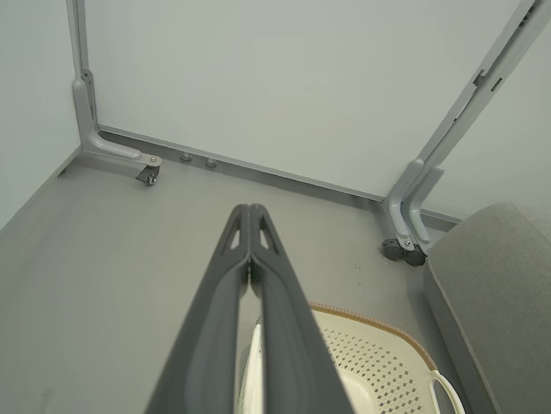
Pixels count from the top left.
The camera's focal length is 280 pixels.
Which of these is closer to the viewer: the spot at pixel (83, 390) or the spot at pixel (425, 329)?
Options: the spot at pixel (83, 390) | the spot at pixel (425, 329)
the spot at pixel (83, 390)
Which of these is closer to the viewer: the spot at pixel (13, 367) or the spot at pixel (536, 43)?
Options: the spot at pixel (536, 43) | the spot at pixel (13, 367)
the spot at pixel (13, 367)
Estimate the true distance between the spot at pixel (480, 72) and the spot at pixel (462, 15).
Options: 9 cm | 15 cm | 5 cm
15 cm
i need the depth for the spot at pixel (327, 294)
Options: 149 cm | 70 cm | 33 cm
70 cm
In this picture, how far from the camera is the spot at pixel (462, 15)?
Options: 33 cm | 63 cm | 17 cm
63 cm
